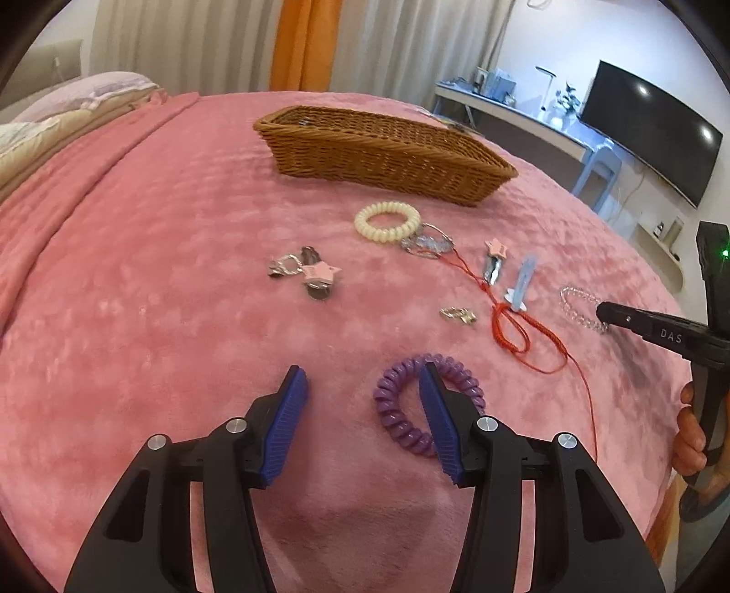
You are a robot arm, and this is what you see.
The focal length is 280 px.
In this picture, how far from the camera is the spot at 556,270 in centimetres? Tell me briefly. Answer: Seen from the camera, the spot at 556,270 lies at a depth of 24.3 cm.
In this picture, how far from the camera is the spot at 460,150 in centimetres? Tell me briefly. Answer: Seen from the camera, the spot at 460,150 lies at a depth of 36.9 cm.
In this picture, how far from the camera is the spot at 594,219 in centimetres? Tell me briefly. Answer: Seen from the camera, the spot at 594,219 lies at a depth of 49.6 cm.
